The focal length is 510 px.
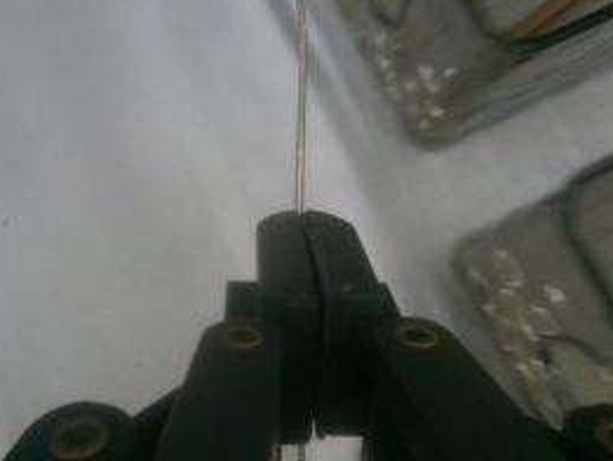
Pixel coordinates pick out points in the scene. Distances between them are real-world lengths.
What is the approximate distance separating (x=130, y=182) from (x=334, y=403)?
13.4 cm

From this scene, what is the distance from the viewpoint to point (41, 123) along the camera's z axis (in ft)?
0.614

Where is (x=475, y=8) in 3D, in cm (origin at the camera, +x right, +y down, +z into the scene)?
(3.8, -5.0, 11.8)

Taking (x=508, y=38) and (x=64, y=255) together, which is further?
(x=64, y=255)

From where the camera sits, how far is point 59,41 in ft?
0.632

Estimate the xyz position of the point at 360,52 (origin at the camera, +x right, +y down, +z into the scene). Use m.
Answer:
(0.020, -0.068, 0.197)

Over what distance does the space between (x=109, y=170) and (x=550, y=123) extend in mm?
164

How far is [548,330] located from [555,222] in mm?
38

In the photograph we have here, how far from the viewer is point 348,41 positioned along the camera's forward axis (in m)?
0.198

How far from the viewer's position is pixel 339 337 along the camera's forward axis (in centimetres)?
7.9

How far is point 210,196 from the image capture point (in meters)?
0.186

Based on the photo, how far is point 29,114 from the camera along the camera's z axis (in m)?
0.187

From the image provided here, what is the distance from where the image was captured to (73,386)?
17.3 cm

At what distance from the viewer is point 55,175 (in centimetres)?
18.4

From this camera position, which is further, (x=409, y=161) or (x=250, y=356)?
(x=409, y=161)

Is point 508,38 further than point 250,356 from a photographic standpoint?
Yes

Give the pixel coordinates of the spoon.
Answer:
[301,137]
